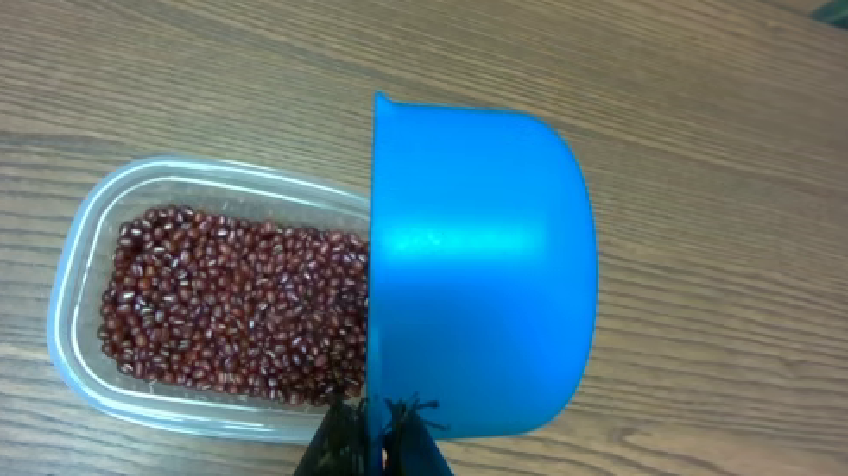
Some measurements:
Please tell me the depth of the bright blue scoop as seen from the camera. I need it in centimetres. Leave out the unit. 11
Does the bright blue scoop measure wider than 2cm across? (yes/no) yes
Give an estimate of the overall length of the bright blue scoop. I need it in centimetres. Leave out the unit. 7
